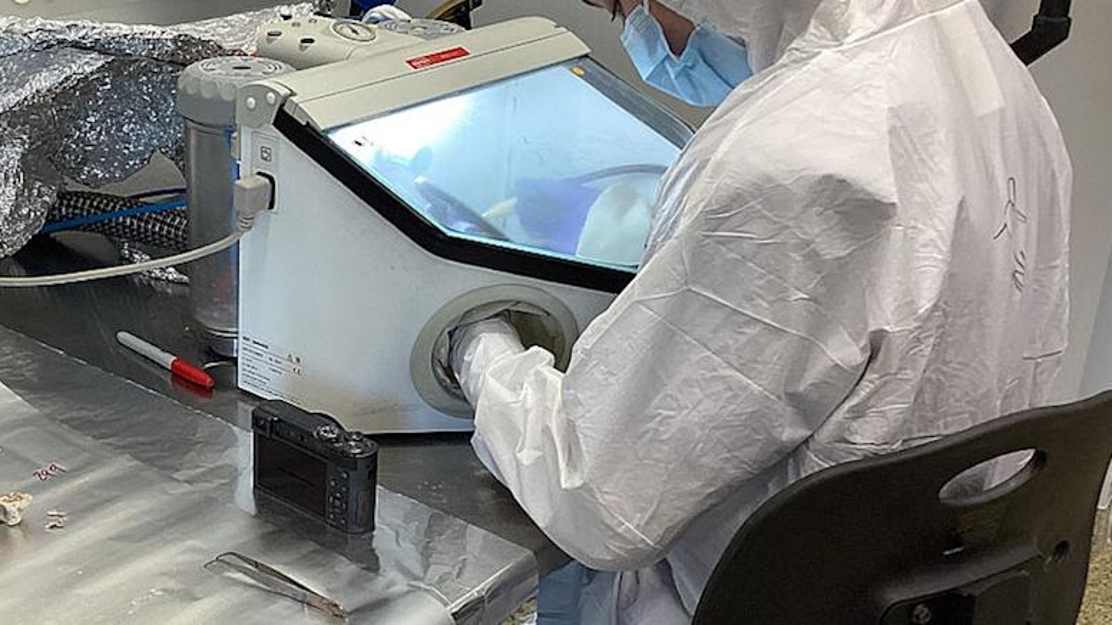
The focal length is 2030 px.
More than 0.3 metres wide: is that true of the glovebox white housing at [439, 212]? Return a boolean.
true

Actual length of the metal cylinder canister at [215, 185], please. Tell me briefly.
Somewhere around 0.33 metres.

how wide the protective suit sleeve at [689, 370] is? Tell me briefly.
Roughly 0.22 metres.

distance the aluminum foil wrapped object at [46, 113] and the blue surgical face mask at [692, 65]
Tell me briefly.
Around 0.81 metres, point to point.

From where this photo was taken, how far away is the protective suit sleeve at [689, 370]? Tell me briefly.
Roughly 1.94 metres from the viewpoint.

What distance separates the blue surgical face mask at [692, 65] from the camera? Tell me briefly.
2.23 metres.

